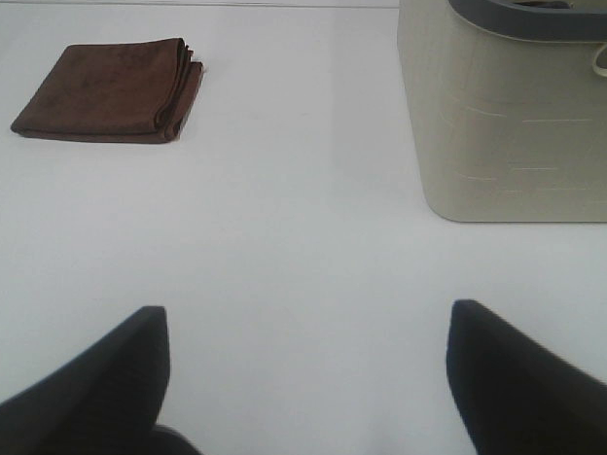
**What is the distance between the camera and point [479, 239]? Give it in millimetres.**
423 millimetres.

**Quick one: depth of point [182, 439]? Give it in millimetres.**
332 millimetres.

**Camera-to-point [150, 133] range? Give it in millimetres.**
503 millimetres.

